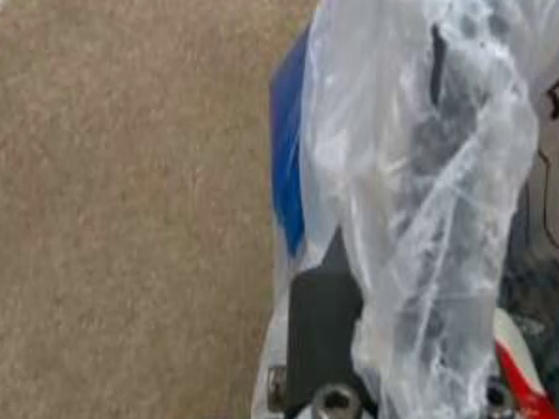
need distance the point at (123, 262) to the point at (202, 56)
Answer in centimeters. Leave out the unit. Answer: 13.4
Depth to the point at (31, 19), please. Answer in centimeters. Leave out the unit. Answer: 43.8
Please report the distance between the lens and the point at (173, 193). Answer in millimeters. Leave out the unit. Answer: 414
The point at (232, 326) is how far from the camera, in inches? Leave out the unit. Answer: 15.4
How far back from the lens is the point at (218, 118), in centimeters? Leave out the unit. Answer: 44.0
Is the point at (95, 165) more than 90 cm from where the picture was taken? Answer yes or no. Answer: no
